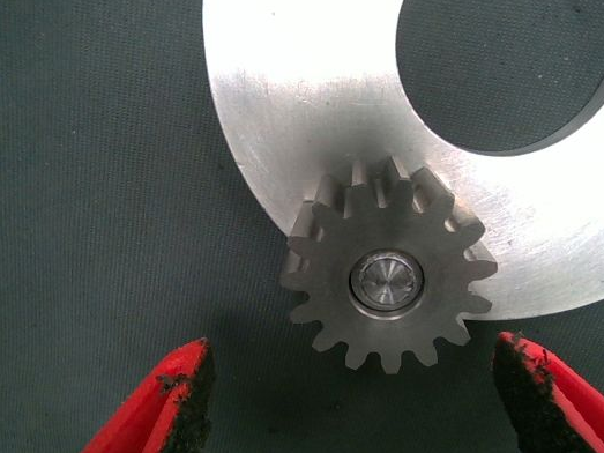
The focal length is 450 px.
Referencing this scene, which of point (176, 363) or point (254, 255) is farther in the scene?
point (254, 255)

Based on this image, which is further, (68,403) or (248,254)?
(68,403)

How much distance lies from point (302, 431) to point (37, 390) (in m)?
0.085

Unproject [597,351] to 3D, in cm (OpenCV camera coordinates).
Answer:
(8.2, 3.5, 11.9)

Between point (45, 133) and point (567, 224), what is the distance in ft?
0.435

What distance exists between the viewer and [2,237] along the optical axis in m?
0.127

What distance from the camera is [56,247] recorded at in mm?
126

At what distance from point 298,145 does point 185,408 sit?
0.200ft

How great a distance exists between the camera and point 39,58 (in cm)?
11.2

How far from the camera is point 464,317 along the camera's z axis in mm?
115

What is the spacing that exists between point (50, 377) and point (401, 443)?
0.365 ft

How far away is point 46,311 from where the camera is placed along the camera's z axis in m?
0.132

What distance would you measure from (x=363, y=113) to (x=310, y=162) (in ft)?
0.054

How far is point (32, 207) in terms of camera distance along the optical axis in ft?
0.404

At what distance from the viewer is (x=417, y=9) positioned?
0.325 ft

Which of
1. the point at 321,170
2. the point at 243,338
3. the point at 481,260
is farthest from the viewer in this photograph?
the point at 243,338

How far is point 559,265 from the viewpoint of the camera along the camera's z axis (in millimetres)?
107

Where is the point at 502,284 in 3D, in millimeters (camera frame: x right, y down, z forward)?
(51, 15, 110)

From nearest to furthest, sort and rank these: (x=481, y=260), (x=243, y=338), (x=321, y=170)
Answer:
(x=481, y=260)
(x=321, y=170)
(x=243, y=338)

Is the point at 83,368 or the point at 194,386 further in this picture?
the point at 83,368

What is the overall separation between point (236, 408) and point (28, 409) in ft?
0.227

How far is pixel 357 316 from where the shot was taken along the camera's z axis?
0.285ft

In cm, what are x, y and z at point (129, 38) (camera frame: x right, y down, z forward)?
(-4.1, -4.4, 10.8)
